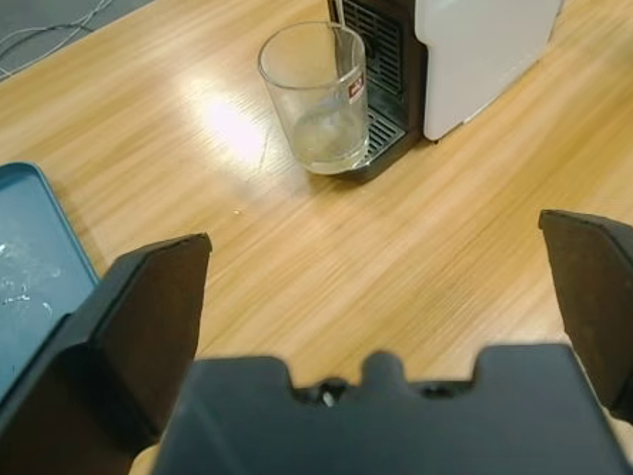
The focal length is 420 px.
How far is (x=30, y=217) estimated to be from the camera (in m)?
0.40

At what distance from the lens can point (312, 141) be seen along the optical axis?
0.32 metres

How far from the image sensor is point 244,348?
303 millimetres

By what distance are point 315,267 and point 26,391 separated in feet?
0.87

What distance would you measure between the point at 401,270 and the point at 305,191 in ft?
0.37

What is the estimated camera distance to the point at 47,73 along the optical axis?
1.695 feet

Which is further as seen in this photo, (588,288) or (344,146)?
(344,146)

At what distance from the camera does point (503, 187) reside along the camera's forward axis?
345 mm

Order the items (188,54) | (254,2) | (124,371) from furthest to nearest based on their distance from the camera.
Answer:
(254,2) → (188,54) → (124,371)

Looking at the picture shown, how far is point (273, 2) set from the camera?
0.54 meters

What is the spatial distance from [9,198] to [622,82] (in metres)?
0.58

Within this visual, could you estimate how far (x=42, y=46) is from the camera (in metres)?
1.99

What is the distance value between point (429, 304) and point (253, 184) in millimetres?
188

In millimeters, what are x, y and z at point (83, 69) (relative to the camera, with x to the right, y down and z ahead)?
(-253, -183, 512)

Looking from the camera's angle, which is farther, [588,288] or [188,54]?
[188,54]

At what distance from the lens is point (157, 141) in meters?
0.43

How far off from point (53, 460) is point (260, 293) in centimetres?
25.6

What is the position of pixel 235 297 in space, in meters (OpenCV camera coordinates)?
(-0.060, 0.045, 0.327)

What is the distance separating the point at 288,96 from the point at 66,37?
6.978 feet

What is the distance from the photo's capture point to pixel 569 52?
424 millimetres

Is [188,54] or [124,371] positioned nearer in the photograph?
[124,371]

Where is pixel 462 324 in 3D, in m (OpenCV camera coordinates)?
(0.103, 0.061, 0.286)

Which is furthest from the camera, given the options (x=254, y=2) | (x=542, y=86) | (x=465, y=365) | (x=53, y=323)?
(x=254, y=2)
